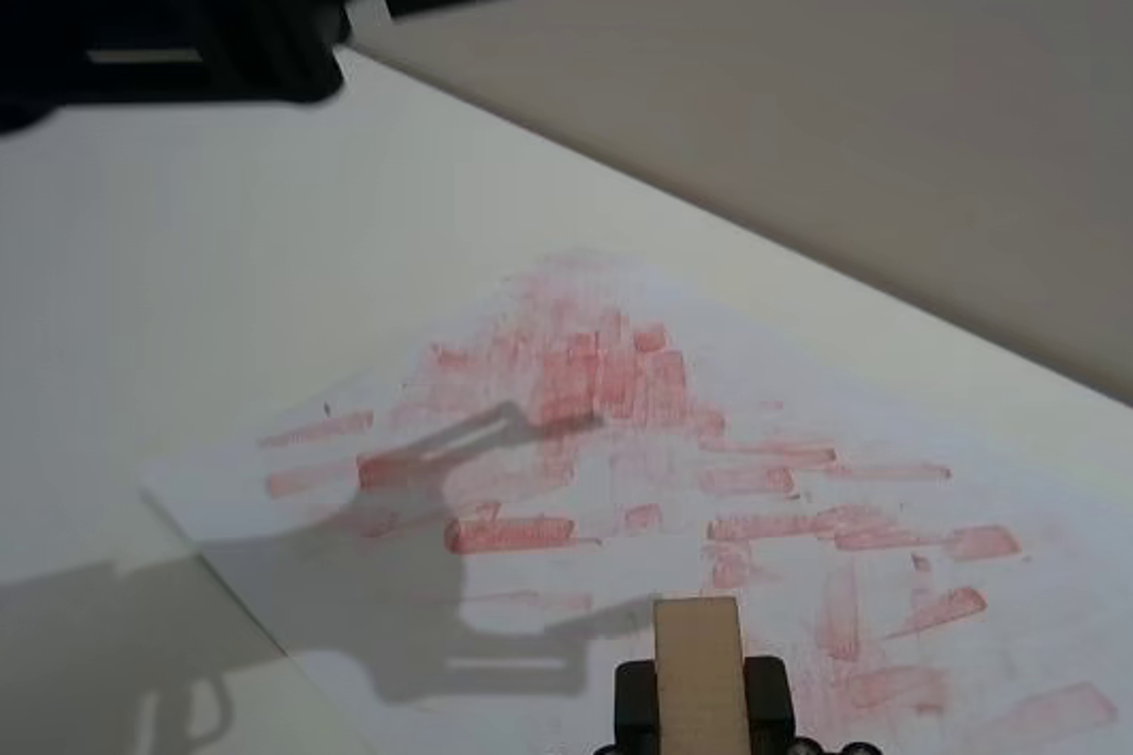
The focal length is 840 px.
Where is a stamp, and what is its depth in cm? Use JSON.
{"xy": [703, 732], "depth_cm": 15.3}
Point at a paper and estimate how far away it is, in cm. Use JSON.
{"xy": [703, 493], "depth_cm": 27.7}
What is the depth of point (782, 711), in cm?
15.4
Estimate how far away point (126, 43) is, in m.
0.107
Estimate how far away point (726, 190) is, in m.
0.376
